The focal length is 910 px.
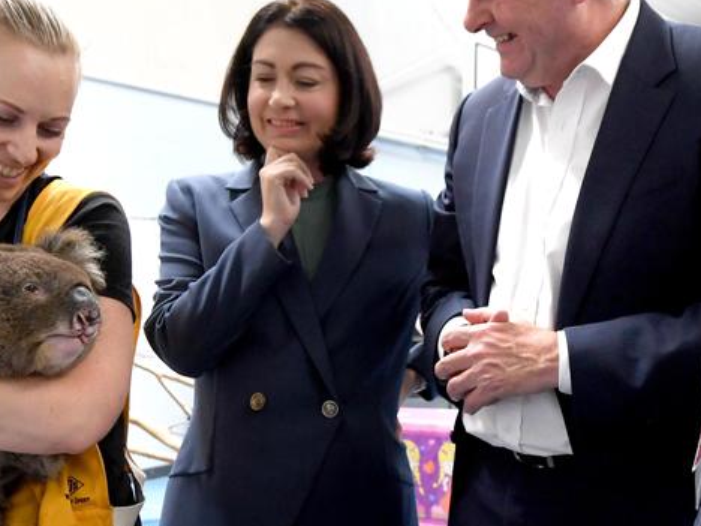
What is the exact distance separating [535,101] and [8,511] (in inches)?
42.5

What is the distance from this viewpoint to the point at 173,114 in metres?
7.09

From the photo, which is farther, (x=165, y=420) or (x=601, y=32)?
(x=165, y=420)

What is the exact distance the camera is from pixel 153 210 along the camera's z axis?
7028 mm

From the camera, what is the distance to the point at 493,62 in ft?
33.6

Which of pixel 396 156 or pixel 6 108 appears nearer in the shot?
pixel 6 108

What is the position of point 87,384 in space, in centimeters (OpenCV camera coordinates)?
(-35, 17, 125)

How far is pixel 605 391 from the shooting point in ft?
4.31

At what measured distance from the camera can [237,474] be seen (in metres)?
1.75

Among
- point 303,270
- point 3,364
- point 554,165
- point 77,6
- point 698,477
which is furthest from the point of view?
point 77,6

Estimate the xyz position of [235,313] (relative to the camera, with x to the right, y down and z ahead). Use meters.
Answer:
(-0.21, 0.10, 1.71)

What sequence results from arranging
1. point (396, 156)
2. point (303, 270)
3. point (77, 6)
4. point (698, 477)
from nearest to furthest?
1. point (698, 477)
2. point (303, 270)
3. point (77, 6)
4. point (396, 156)

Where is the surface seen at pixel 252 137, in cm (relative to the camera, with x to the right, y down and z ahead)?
(-21, -27, 204)

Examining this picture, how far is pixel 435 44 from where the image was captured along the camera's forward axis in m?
9.86

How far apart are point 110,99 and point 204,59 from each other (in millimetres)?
1058

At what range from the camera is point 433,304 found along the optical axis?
172 centimetres

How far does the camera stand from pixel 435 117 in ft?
33.0

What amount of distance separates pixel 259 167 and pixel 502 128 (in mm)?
573

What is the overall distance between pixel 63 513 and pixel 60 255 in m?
0.35

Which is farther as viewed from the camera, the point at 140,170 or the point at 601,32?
the point at 140,170

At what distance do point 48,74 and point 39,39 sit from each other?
0.05 meters

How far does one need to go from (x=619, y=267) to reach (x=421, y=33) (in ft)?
28.3

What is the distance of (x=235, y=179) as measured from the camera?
199 cm
